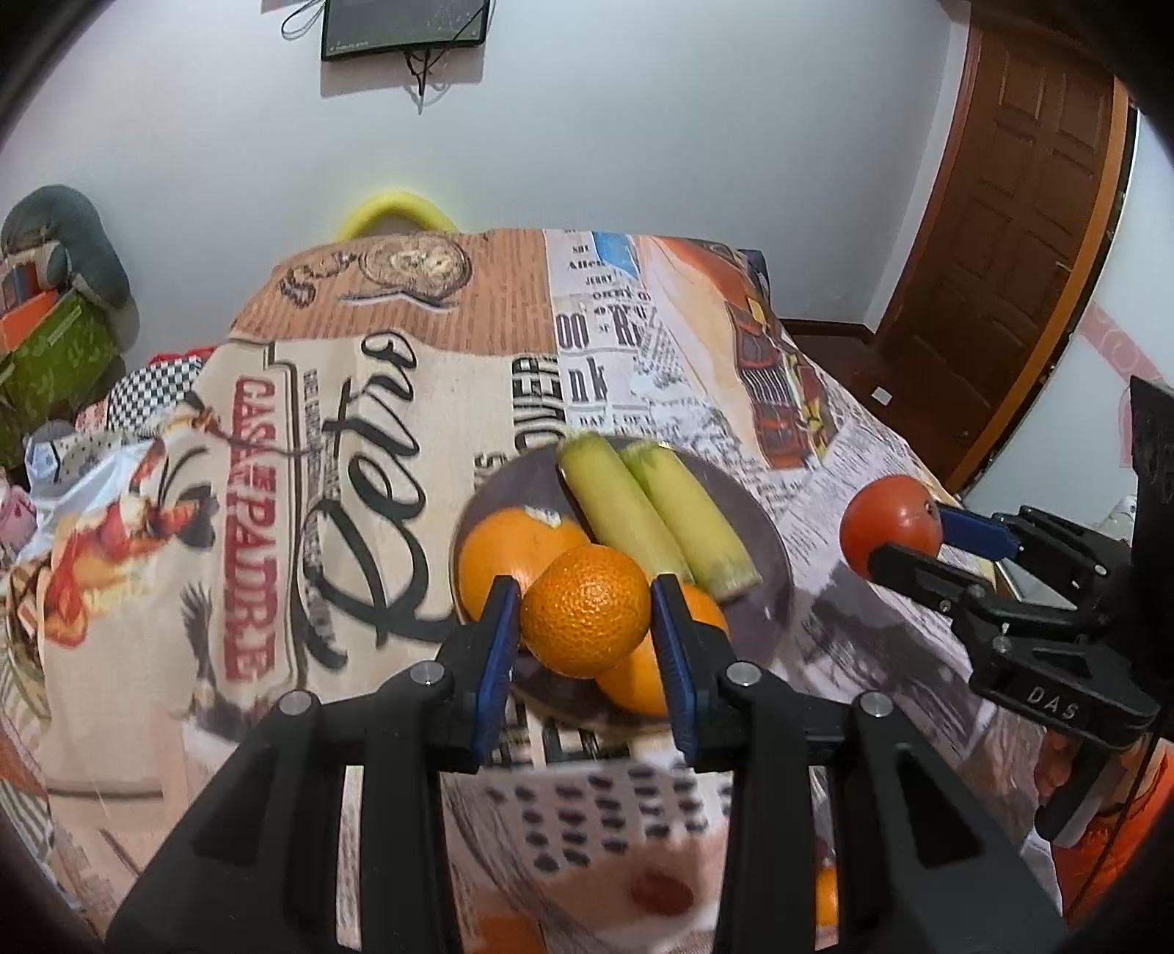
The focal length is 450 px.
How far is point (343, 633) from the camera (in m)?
0.201
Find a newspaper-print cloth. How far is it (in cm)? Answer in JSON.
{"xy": [271, 551], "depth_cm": 22.5}
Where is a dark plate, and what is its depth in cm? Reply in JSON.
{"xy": [527, 481], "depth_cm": 27.5}
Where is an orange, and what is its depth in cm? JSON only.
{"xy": [588, 610], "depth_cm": 10.0}
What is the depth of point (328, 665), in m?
0.186
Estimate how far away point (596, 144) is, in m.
1.017
